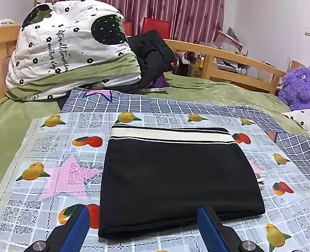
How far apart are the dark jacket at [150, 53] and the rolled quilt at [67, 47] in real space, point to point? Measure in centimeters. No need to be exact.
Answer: approx. 41 centimeters
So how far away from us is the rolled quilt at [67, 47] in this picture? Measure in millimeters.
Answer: approx. 684 millimeters
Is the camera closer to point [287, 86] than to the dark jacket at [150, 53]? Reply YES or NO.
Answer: NO
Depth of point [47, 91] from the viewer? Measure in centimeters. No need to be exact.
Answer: approx. 72 centimeters
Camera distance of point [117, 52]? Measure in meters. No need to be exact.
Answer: approx. 0.74 meters
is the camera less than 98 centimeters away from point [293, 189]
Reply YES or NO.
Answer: YES
